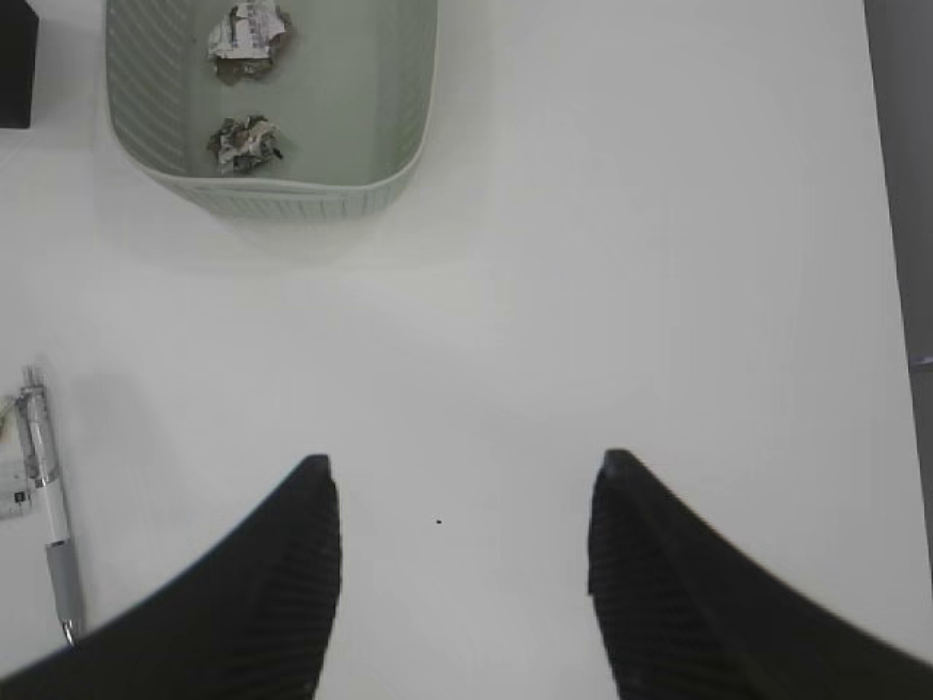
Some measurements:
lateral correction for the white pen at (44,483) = left
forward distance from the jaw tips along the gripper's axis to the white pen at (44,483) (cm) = 22.0
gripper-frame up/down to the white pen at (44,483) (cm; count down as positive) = 16.3
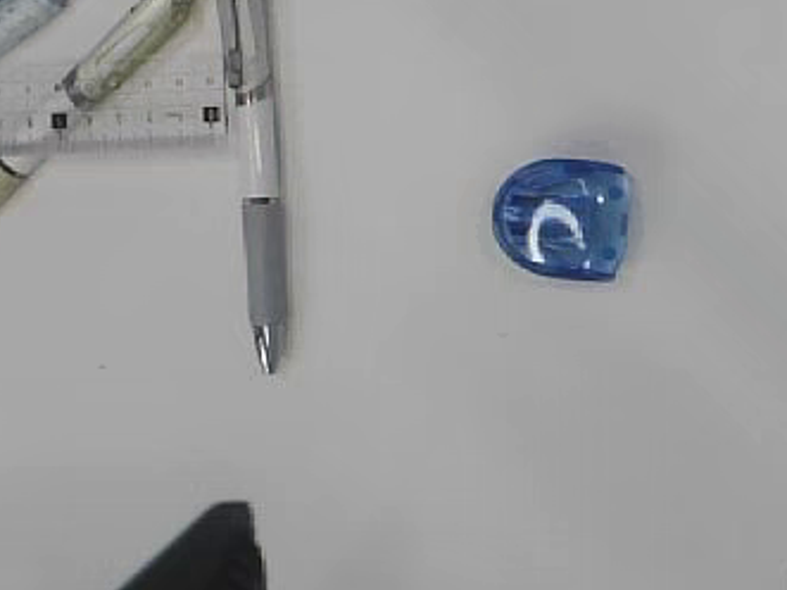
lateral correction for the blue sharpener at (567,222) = right
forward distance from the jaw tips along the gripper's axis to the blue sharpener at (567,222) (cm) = 22.4
